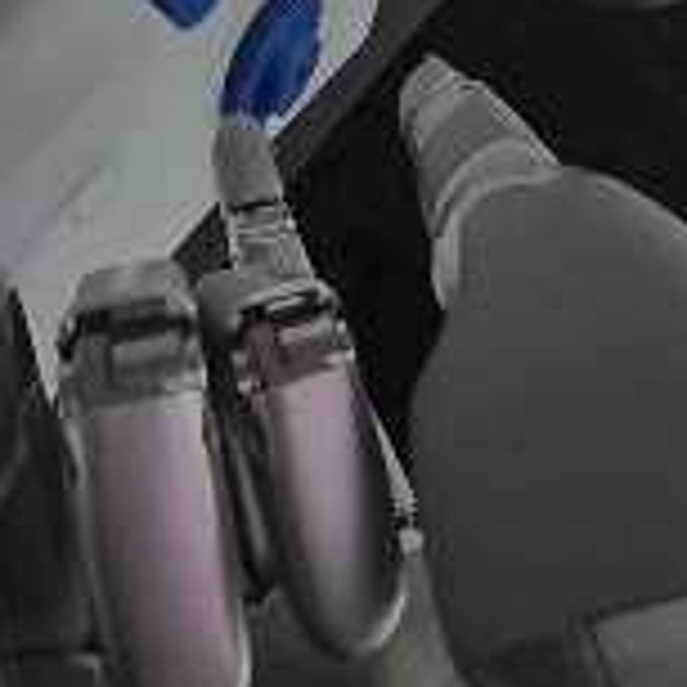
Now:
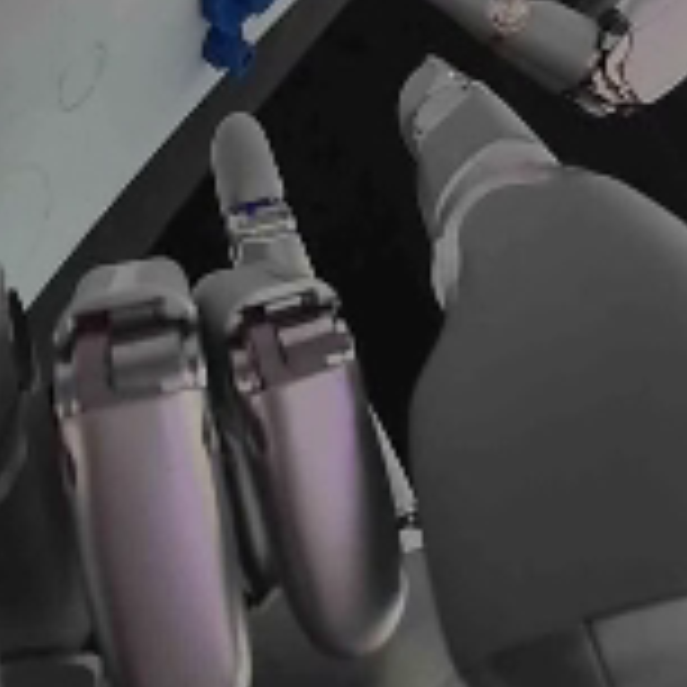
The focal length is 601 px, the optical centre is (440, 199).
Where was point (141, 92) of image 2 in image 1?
[160, 200]
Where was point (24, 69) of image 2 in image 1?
[36, 196]
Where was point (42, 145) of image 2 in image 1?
[56, 264]
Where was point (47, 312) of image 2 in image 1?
hidden
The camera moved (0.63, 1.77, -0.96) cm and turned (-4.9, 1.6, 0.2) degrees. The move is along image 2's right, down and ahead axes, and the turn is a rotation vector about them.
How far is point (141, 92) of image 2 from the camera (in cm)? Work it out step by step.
Same point in image 1: (160, 200)
Lens distortion: too large to triangulate
Depth ≈ 23.7 cm
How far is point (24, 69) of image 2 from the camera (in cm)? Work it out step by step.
Same point in image 1: (36, 196)
Lens distortion: too large to triangulate
Depth ≈ 14.5 cm
